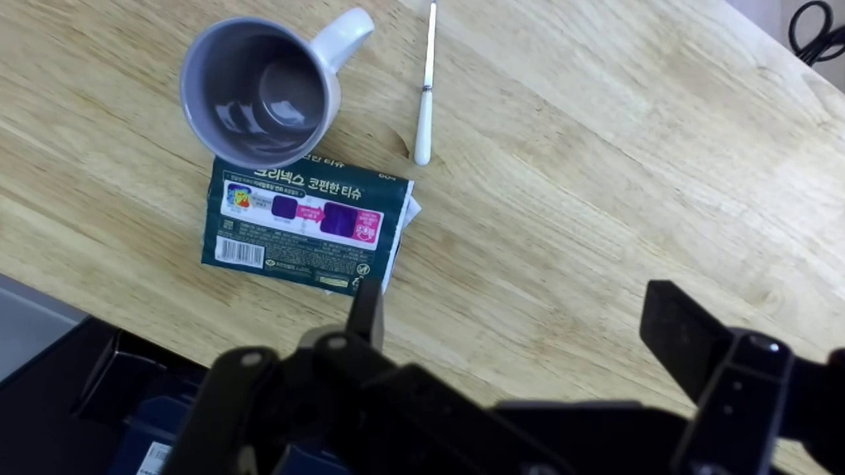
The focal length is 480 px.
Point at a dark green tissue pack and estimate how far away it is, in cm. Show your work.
Location: (300, 224)
Endpoints: (207, 198), (400, 240)
Size in pixels = √((400 − 207)² + (240 − 198)²) = 198 px
Physical size ≈ 16.1 cm
Distance = focal length × physical size ÷ size in pixels = 480 × 16.1 ÷ 198 = 39.0 cm
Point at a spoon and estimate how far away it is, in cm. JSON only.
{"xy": [424, 125], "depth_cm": 40.5}
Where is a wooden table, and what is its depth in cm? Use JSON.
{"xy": [527, 165], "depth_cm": 42.5}
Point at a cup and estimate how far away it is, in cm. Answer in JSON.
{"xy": [258, 92], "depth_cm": 38.5}
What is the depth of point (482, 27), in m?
0.389
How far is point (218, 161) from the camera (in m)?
0.385
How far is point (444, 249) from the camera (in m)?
0.446
